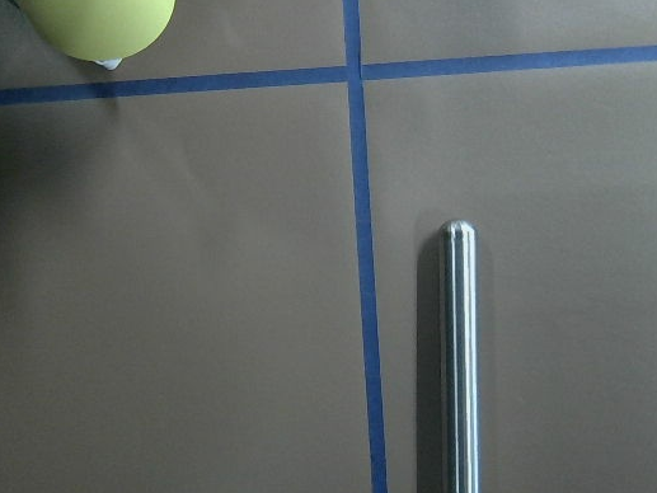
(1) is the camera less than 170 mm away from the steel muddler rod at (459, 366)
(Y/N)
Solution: N
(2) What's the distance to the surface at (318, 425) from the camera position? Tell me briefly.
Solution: Roughly 376 mm from the viewpoint.
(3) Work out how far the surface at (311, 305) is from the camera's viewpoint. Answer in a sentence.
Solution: The surface at (311, 305) sits about 374 mm away.
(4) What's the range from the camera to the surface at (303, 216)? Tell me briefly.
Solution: 372 mm.
